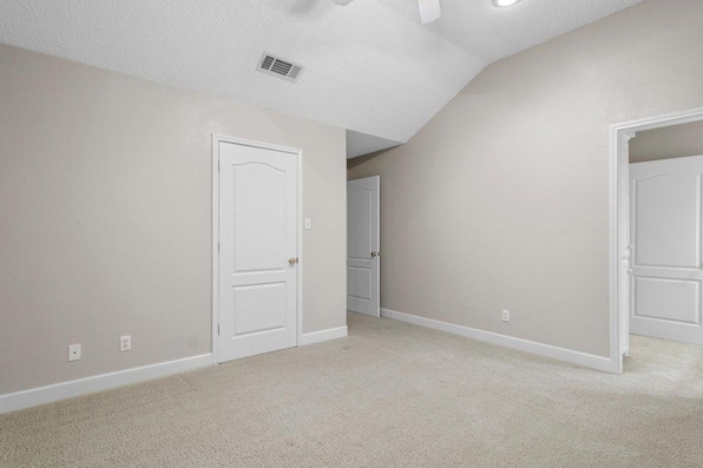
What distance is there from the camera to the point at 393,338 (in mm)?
4315

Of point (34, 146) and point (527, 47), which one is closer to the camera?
point (34, 146)

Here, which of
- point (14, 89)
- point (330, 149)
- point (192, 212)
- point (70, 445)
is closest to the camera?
point (70, 445)

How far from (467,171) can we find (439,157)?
452mm

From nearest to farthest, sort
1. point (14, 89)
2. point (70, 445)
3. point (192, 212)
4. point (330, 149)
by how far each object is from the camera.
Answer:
1. point (70, 445)
2. point (14, 89)
3. point (192, 212)
4. point (330, 149)

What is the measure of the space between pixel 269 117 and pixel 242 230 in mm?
1149

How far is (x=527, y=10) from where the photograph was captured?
3158 mm

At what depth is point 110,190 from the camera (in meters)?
2.94

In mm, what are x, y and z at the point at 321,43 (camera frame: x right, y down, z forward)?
(-255, -1626, 3282)

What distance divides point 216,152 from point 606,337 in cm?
375

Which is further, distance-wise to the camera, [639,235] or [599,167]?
[639,235]

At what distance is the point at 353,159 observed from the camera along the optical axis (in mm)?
5998

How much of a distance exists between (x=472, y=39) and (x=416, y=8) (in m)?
0.80

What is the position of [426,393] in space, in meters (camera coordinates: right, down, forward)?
(0.55, 1.17, 2.85)

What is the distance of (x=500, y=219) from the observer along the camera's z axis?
4067 millimetres

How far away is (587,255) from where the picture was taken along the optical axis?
11.3ft

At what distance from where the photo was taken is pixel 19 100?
2.59 m

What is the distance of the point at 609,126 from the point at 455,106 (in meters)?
1.64

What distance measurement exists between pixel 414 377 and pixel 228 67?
9.84ft

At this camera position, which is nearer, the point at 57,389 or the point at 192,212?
the point at 57,389

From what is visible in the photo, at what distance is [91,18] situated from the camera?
257 cm

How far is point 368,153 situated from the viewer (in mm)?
5663

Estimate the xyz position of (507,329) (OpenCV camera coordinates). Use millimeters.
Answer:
(1608, 982, 4007)
